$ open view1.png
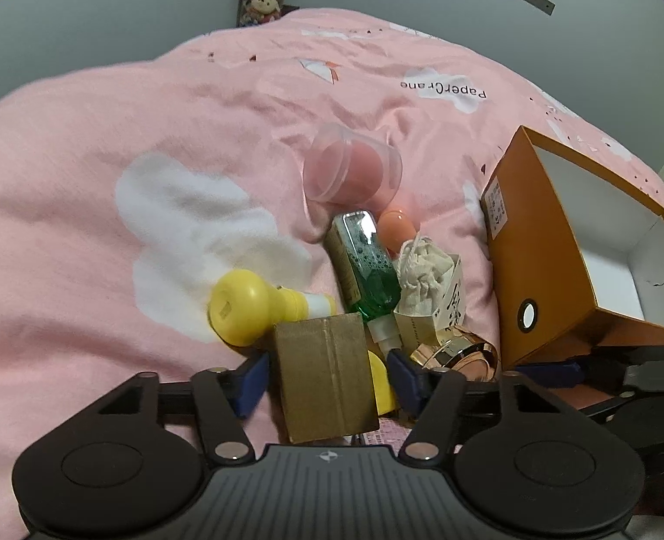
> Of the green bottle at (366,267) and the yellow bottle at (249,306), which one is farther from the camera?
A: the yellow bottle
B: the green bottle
B: the green bottle
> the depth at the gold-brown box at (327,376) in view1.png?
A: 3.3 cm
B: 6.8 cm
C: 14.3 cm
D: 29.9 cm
C: 14.3 cm
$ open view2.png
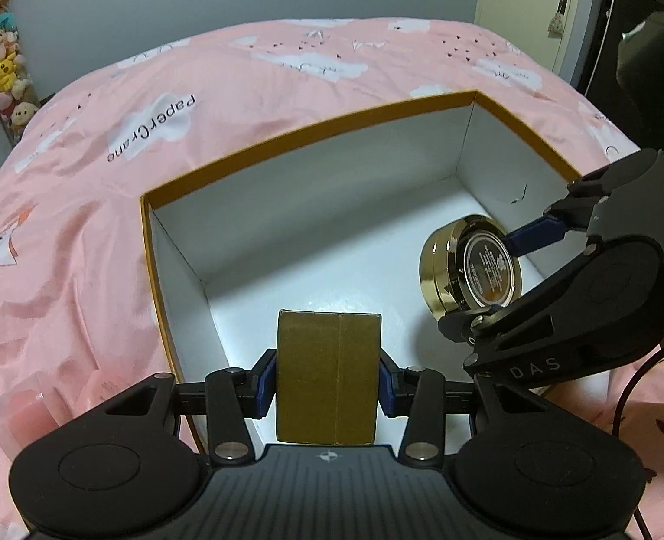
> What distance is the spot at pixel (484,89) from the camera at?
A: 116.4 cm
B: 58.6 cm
B: 58.6 cm
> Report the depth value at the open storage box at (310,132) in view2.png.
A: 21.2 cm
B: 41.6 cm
A: 21.2 cm
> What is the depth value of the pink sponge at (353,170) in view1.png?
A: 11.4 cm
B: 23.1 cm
B: 23.1 cm
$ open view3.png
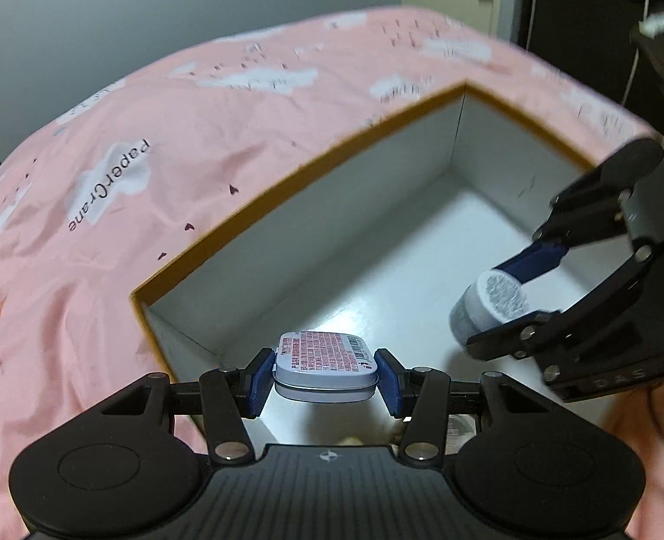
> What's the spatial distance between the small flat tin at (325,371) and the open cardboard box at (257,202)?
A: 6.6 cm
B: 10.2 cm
B: 10.2 cm
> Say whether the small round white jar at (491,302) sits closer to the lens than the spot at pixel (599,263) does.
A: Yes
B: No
A: Yes
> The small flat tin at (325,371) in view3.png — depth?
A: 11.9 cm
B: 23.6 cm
A: 11.9 cm
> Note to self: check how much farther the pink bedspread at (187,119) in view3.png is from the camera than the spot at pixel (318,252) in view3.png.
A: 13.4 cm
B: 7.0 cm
A: 13.4 cm
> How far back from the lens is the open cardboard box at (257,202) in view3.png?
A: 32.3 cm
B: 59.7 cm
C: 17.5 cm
C: 17.5 cm
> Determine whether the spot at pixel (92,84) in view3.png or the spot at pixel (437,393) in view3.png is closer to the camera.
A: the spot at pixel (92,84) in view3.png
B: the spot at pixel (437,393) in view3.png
B: the spot at pixel (437,393) in view3.png
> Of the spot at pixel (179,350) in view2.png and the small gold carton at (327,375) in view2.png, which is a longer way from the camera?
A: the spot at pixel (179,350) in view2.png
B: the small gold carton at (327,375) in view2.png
A: the spot at pixel (179,350) in view2.png
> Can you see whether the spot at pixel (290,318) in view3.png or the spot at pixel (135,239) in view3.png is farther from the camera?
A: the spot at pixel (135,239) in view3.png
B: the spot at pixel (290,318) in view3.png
A: the spot at pixel (135,239) in view3.png
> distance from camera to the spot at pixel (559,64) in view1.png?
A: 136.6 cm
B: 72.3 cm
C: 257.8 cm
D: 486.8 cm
A: 136.6 cm
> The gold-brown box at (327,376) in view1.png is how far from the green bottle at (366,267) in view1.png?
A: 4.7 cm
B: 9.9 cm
B: 9.9 cm
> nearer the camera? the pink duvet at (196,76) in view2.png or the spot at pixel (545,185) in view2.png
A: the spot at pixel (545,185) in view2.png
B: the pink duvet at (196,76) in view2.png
A: the spot at pixel (545,185) in view2.png
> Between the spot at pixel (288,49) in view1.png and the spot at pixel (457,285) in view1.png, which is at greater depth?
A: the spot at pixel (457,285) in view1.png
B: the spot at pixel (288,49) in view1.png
B: the spot at pixel (288,49) in view1.png
